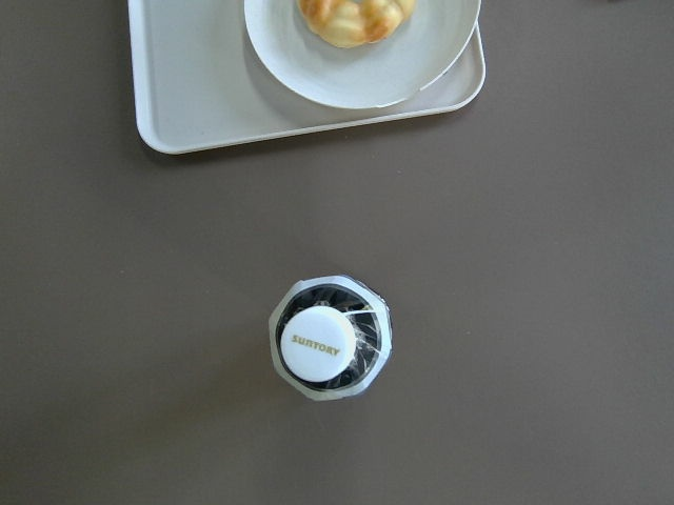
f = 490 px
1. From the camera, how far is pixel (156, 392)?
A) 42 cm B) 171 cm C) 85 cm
A) 42 cm
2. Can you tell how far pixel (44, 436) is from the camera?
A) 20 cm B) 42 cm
B) 42 cm
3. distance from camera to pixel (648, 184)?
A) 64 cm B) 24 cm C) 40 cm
C) 40 cm
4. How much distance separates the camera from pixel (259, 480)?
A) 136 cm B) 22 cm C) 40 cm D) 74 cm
C) 40 cm
